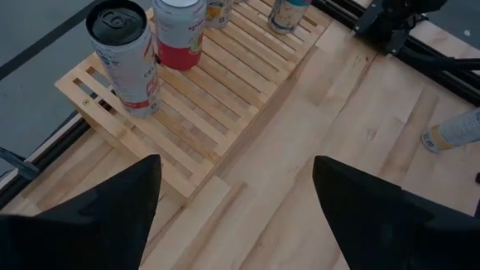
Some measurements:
The black lid at (117, 20) sits 0.206 m from the gripper's fingertips.
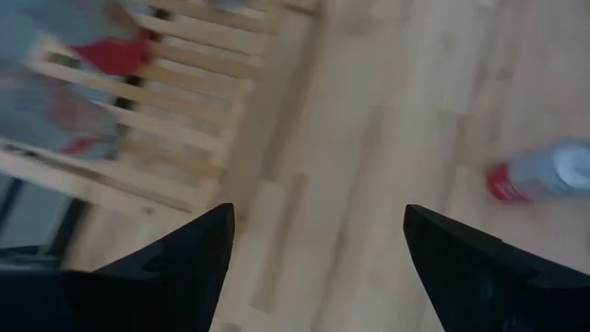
The red Spindrift can at (546, 175) sits 0.335 m from the gripper's fingertips.
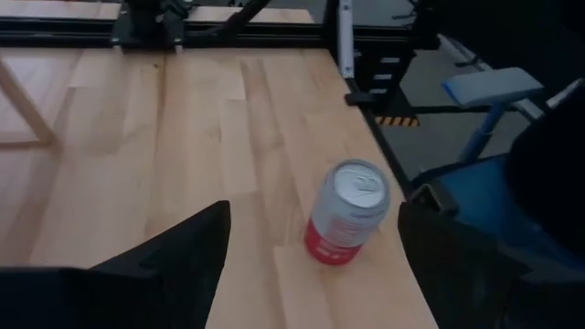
The red Spindrift can at (352, 205) sits 0.150 m from the gripper's fingertips.
